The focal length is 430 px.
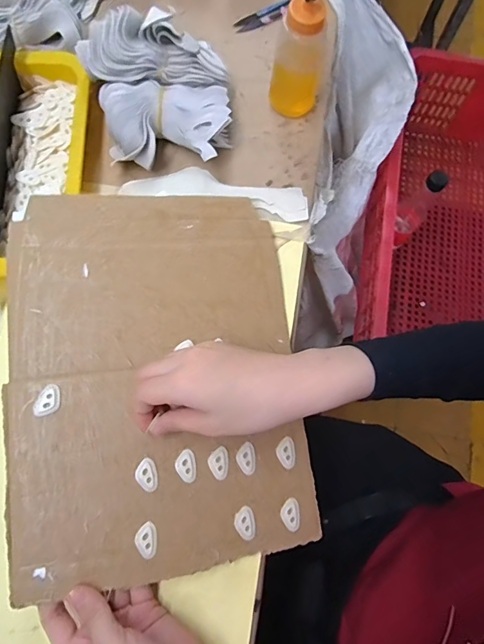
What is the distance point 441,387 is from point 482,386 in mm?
42

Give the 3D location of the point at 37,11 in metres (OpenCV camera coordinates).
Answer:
(-0.216, -0.329, 0.450)

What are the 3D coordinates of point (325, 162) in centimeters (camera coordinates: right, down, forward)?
(10.9, -20.8, 55.3)

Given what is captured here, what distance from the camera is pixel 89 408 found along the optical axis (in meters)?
0.345

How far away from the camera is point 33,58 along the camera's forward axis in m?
0.440

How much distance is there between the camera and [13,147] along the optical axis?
17.35 inches

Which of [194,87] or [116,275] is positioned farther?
[194,87]

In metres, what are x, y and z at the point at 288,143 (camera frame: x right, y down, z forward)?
(0.052, -0.198, 0.472)

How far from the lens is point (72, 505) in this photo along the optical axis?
0.324m

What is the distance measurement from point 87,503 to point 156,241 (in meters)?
0.226

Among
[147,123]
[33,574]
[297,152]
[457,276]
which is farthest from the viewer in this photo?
[457,276]

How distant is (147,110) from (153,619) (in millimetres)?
446

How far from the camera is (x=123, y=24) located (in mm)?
406

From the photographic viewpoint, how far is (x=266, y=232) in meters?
0.423

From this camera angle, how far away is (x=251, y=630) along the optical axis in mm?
338

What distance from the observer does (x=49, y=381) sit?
1.126 feet

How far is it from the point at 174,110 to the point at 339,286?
1.067ft

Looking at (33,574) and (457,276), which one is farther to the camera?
(457,276)

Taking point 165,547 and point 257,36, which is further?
point 257,36

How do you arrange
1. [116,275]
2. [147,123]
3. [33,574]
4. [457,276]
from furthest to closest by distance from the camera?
[457,276] > [147,123] > [116,275] > [33,574]

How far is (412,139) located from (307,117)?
0.549 m

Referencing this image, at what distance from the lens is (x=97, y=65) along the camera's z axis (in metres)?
0.415

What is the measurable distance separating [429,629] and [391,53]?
2.271ft
